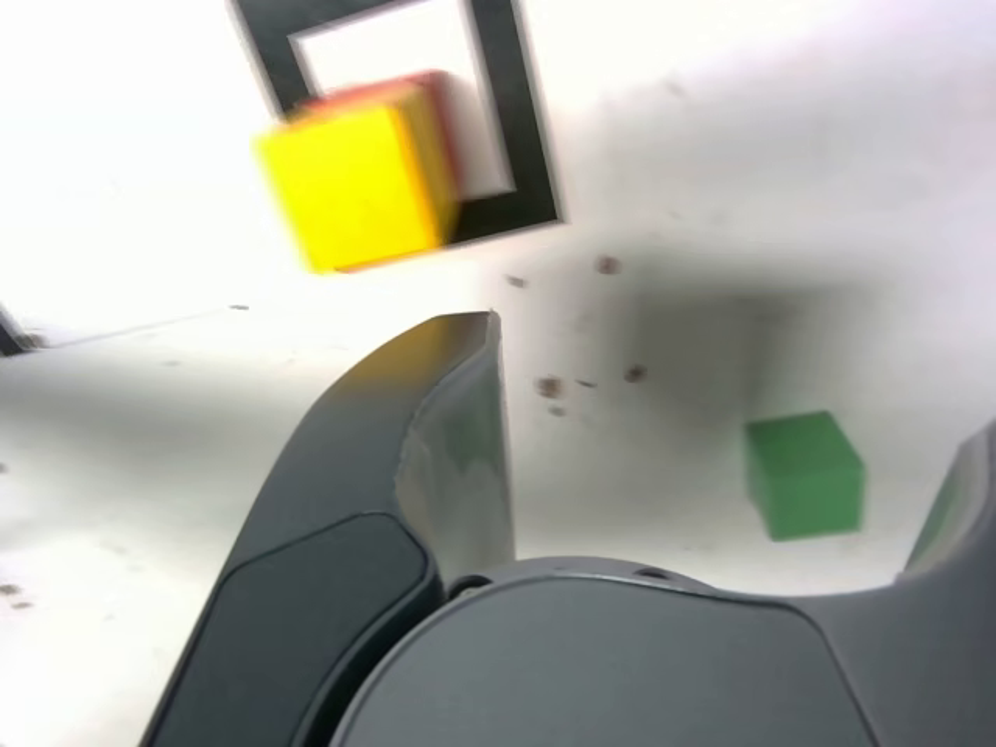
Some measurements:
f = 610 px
Q1. If you slide a sheet of paper down over the printed photo from its top edge, which of the green cube located at <803, 466> or the yellow cube located at <364, 187> gets hidden first?
A. the green cube B. the yellow cube
A1. B. the yellow cube

Q2. If the green cube located at <803, 466> and the yellow cube located at <364, 187> were swept rightward together in the camera's view, which of the yellow cube located at <364, 187> or the green cube located at <803, 466> would be at the back, liable to be bumped from behind?
A. the yellow cube B. the green cube
A2. A. the yellow cube

Q3. Which image direction, left or right, takes a centred tool toward the green cube located at <803, 466>?
A. left B. right
A3. B. right

